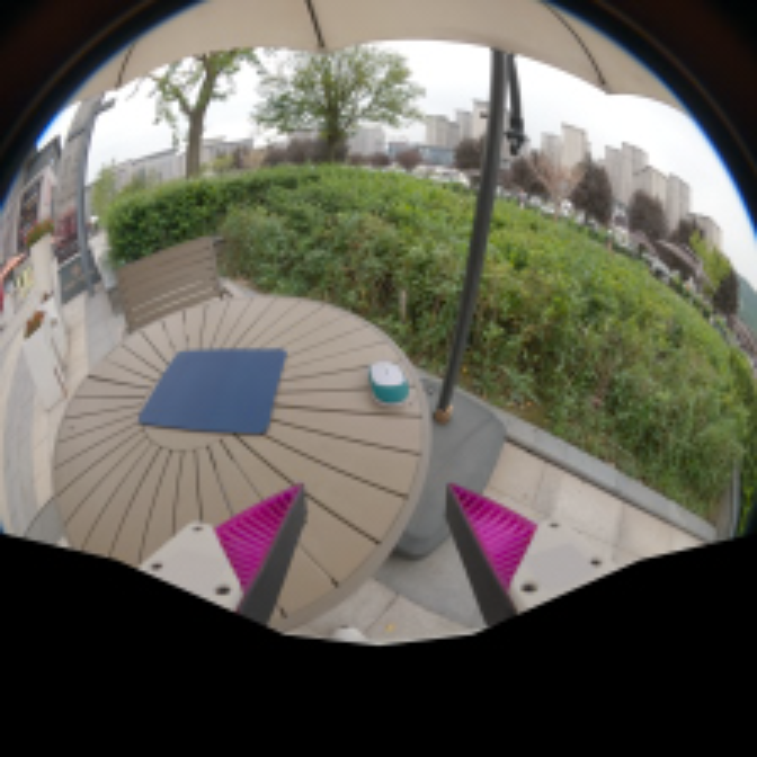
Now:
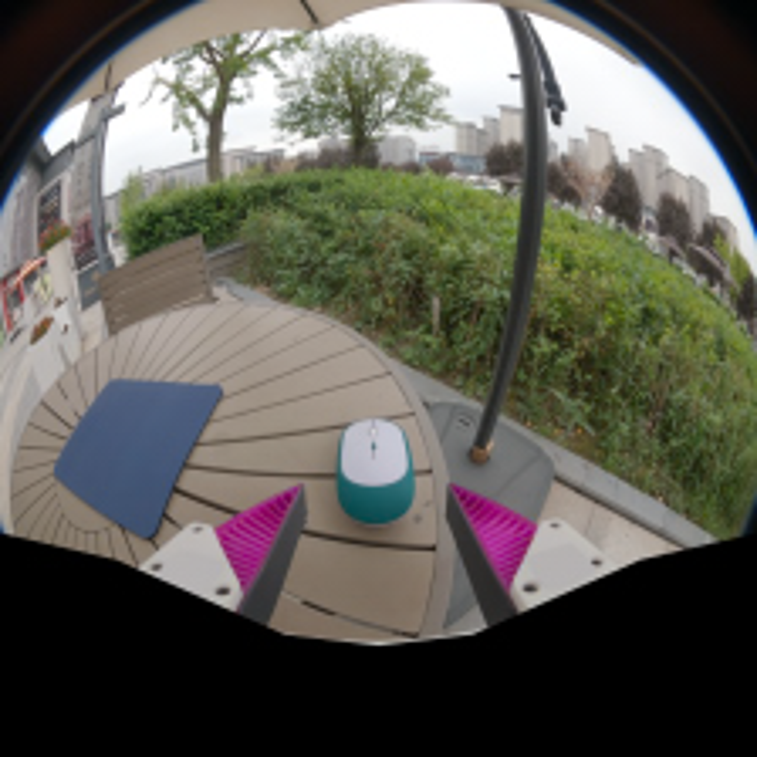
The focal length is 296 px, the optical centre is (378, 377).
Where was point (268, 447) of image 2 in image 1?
[327, 379]
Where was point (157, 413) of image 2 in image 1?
[240, 368]
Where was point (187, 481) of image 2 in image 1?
[280, 400]
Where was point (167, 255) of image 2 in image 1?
[179, 252]
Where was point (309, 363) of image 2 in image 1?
[337, 336]
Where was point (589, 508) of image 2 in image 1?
[541, 466]
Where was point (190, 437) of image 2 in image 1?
[274, 378]
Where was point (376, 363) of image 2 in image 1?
[378, 336]
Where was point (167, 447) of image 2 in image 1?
[259, 385]
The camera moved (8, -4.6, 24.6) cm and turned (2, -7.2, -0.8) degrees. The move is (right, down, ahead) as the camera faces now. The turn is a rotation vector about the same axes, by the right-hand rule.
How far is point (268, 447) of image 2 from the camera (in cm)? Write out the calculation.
Same point in image 1: (327, 379)
Lens distortion: too large to triangulate
Depth by eye: about 26.1 cm
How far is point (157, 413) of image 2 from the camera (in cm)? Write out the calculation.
Same point in image 1: (240, 368)
Lens distortion: too large to triangulate
Depth by eye: about 27.9 cm
